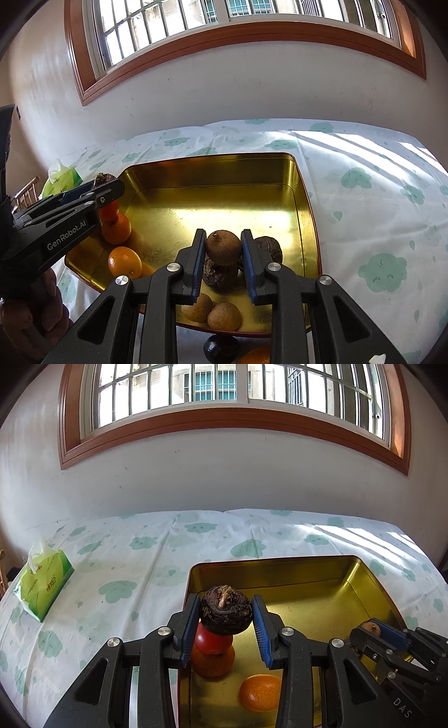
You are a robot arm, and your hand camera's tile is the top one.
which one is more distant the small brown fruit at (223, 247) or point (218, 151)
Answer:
Point (218, 151)
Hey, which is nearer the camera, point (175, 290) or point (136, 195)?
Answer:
Point (175, 290)
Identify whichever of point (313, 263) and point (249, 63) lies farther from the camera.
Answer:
Point (249, 63)
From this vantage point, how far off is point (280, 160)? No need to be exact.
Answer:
7 in
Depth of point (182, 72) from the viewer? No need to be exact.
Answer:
18 in
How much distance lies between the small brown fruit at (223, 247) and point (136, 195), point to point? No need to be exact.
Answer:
8 in
